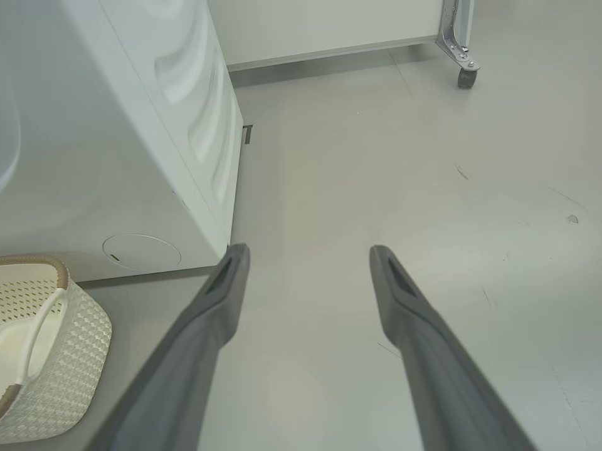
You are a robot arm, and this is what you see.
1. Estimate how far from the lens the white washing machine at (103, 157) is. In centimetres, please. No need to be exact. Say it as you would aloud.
Thirty-one centimetres.
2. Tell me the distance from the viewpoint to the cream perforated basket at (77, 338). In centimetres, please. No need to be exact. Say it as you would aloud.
Thirty-eight centimetres.
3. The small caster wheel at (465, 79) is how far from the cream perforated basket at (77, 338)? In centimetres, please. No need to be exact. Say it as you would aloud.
Ninety-two centimetres.
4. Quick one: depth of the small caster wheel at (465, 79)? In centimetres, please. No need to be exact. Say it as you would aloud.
Seventy-five centimetres.
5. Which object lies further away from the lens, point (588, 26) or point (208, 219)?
Point (588, 26).
